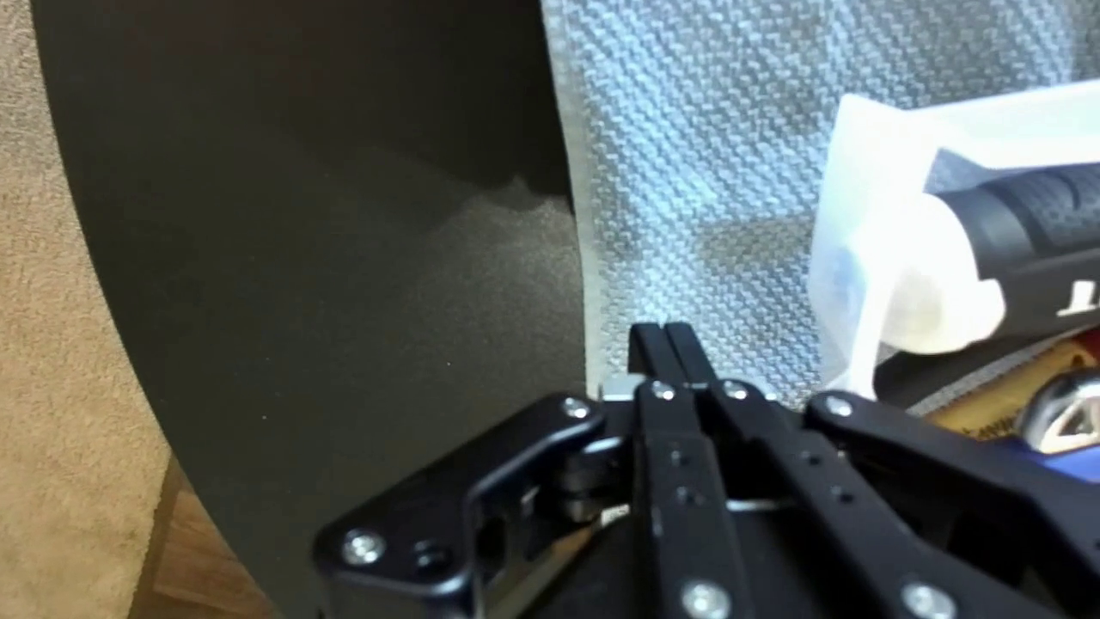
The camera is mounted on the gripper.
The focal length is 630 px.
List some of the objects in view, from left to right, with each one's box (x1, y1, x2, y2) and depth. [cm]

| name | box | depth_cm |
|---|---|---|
| beige carpet | [0, 0, 168, 619] | 120.0 |
| light blue cloth | [543, 0, 1100, 402] | 19.8 |

